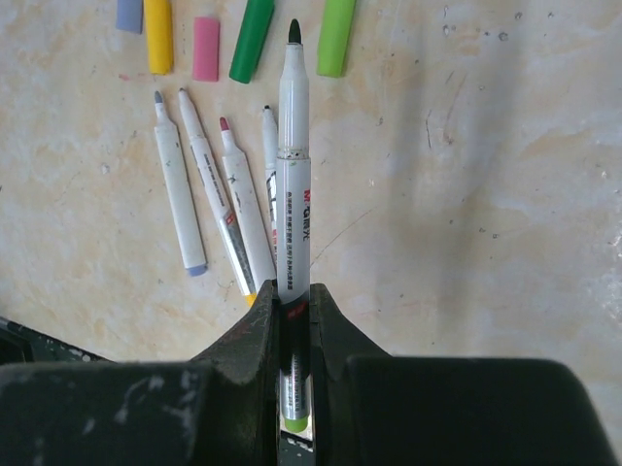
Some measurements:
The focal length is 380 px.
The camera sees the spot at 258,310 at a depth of 4.4 in.
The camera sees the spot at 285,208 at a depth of 4.3 in.
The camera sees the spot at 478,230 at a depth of 6.3 in.
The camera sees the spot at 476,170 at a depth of 6.1 in.
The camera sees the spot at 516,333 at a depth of 6.3 in.
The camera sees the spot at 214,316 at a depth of 9.8 in.
